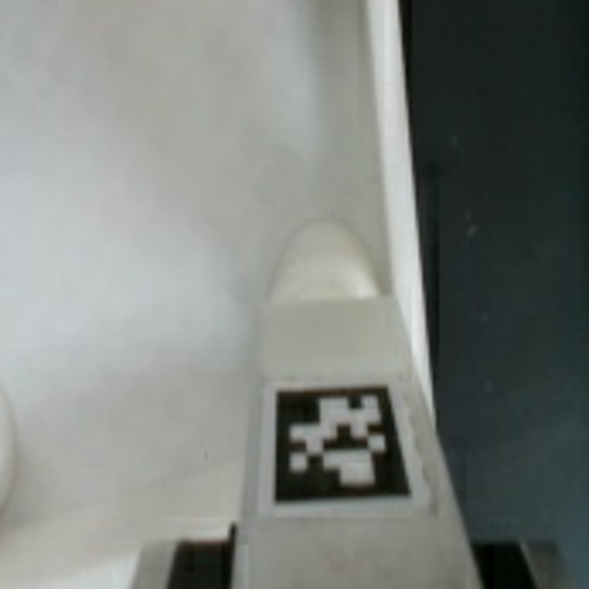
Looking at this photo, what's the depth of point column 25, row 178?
approx. 158 mm
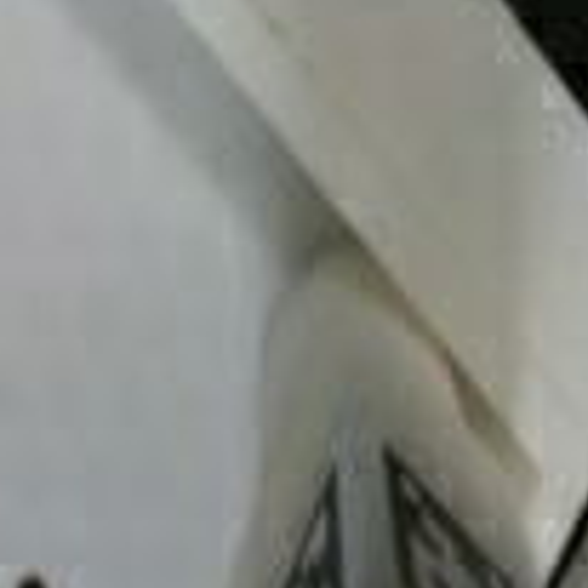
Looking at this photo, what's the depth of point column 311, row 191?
approx. 150 mm
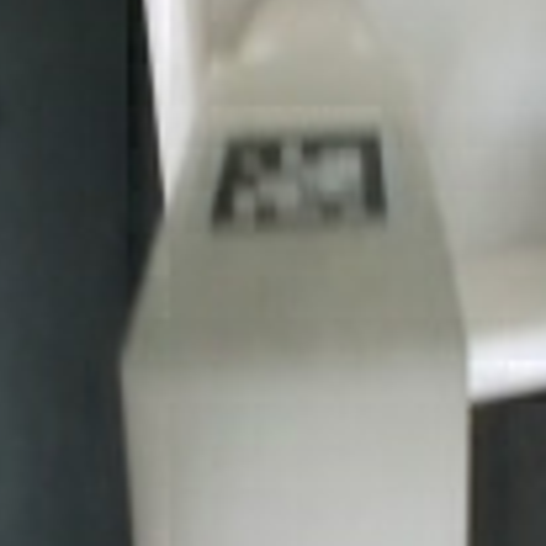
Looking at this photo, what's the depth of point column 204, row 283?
approx. 83 mm
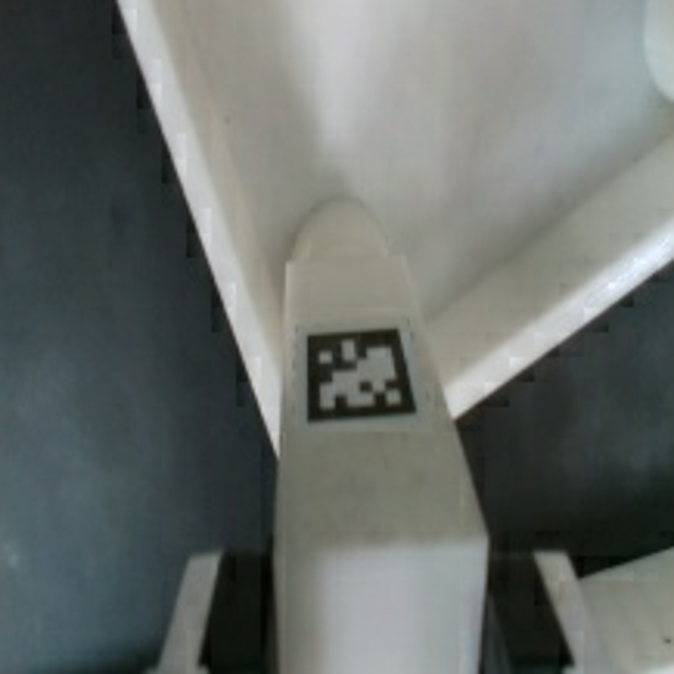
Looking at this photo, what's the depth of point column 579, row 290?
approx. 135 mm
